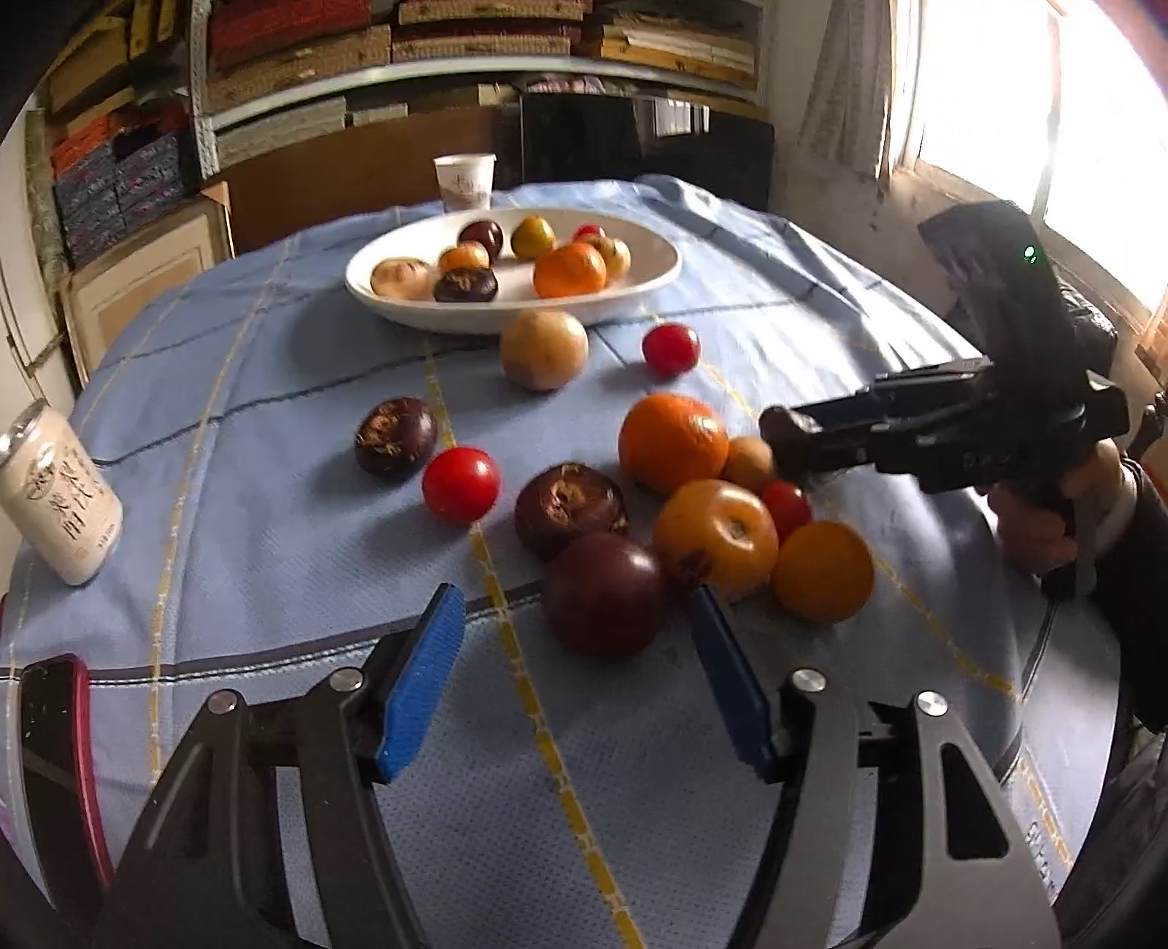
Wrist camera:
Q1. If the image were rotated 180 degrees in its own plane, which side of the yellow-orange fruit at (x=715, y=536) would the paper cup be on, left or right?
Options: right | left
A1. right

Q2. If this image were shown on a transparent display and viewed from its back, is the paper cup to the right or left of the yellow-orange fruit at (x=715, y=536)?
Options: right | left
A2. right

